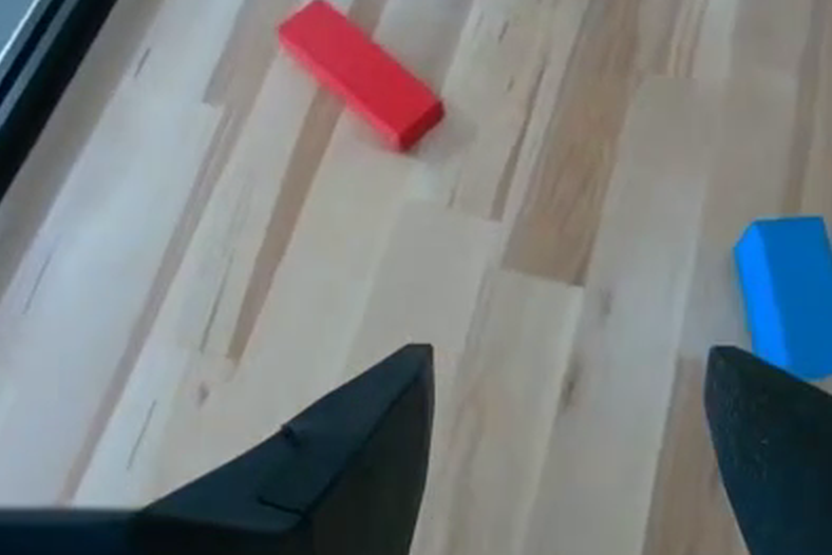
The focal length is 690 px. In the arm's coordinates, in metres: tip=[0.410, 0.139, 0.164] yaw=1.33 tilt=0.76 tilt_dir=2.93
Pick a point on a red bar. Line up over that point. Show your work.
Red bar: at (360, 74)
Where the gripper would land: (564, 484)
Offset right in the picture ≈ -0.092 m
Offset up in the picture ≈ 0.184 m
Picture right, in the arm's axes = (cos(yaw), sin(yaw)) = (cos(1.33), sin(1.33)) = (0.238, 0.971)
Picture up, in the arm's axes = (-sin(yaw), cos(yaw)) = (-0.971, 0.238)
Move = offset right × picture right + offset up × picture up = -0.092 × (0.238, 0.971) + 0.184 × (-0.971, 0.238) = (-0.201, -0.046) m
Goal = tip + move = (0.410, 0.139) + (-0.201, -0.046) = (0.209, 0.093) m
Length of the move = √((-0.201)² + (-0.046)²) = 0.206 m
Lined up to begin with (within 0.02 m)? 0.206 ≥ 0.02, so no
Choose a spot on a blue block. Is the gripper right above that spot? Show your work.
Blue block: at (795, 294)
Where the gripper would land: (564, 484)
Offset right in the picture ≈ 0.092 m
Offset up in the picture ≈ 0.067 m
Picture right, in the arm's axes = (cos(yaw), sin(yaw)) = (cos(1.33), sin(1.33)) = (0.238, 0.971)
Picture up, in the arm's axes = (-sin(yaw), cos(yaw)) = (-0.971, 0.238)
Move = offset right × picture right + offset up × picture up = 0.092 × (0.238, 0.971) + 0.067 × (-0.971, 0.238) = (-0.043, 0.105) m
Goal = tip + move = (0.410, 0.139) + (-0.043, 0.105) = (0.367, 0.244) m
Length of the move = √((-0.043)² + 0.105²) = 0.113 m
Lined up (within 0.02 m)? 0.113 ≥ 0.02, so no
